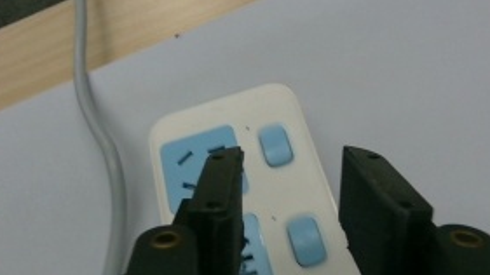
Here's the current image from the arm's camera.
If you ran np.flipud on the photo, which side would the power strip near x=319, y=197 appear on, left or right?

Right

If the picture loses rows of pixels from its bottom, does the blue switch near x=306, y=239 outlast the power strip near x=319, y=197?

No

